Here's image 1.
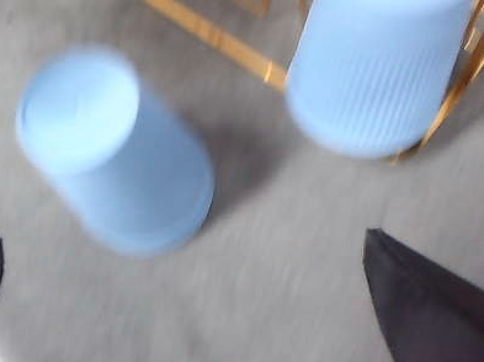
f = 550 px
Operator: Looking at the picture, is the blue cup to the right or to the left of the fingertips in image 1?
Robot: Left
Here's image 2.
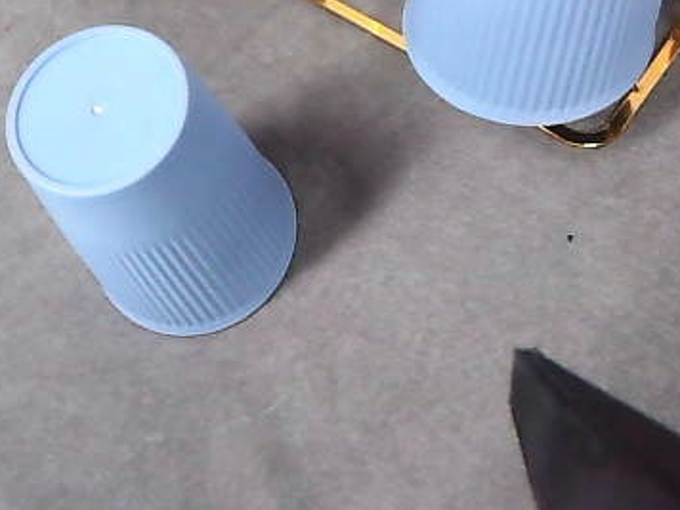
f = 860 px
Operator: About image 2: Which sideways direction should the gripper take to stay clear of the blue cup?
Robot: Left
